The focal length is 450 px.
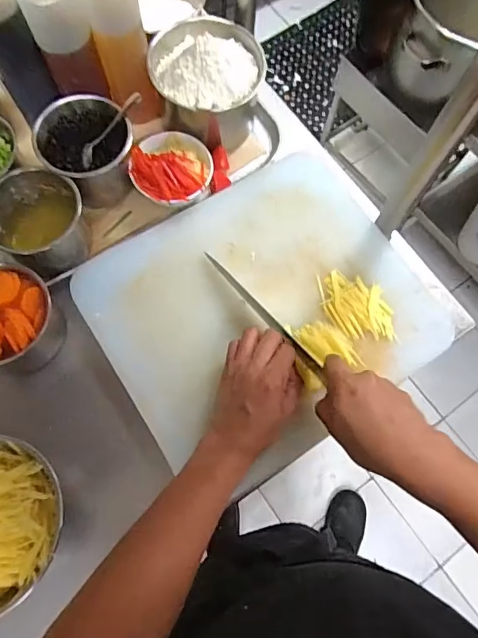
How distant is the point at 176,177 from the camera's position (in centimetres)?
58.6

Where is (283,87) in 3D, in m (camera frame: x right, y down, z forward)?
(0.187, -0.972, 1.877)

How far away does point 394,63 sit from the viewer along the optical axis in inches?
48.48

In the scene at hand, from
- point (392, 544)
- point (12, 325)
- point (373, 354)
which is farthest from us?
point (392, 544)

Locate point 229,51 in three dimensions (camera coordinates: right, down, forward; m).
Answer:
(-0.012, -0.352, 0.588)

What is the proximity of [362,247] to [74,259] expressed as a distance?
1.250 feet

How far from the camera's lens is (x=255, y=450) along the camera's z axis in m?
0.47

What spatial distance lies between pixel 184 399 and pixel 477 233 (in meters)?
1.15

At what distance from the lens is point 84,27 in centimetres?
55.4

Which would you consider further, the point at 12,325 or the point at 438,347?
the point at 438,347

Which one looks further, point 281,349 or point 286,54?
point 286,54

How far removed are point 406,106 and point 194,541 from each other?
129.7cm

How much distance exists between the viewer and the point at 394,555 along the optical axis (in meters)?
1.26

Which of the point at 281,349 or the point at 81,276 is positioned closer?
the point at 281,349

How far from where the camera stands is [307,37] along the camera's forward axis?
1916 mm

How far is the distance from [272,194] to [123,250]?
0.725 feet

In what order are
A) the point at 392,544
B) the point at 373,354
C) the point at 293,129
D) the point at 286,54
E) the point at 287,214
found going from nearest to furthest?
1. the point at 373,354
2. the point at 287,214
3. the point at 293,129
4. the point at 392,544
5. the point at 286,54

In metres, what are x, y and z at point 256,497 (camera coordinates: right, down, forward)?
(0.053, 0.538, 1.350)

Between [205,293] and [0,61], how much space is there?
389 millimetres

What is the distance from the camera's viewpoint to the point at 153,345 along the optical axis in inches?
21.80

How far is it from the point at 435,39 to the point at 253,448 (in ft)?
3.66

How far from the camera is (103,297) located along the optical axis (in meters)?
0.56

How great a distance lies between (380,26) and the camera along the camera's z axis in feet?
3.97
